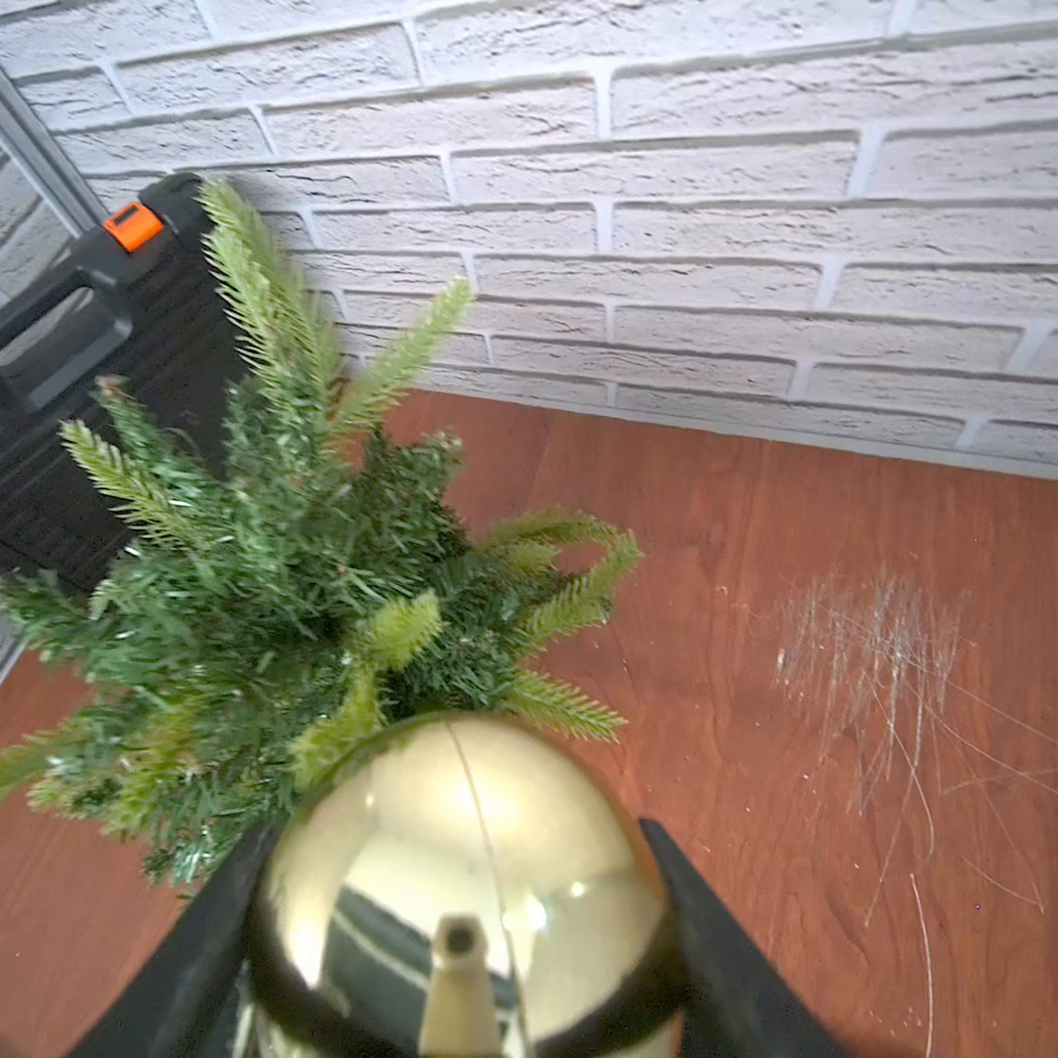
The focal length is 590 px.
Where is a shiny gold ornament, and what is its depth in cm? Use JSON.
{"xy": [465, 920], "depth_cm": 6.3}
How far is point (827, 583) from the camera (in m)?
0.48
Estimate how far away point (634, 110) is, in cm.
40.8
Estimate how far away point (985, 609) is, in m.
0.44
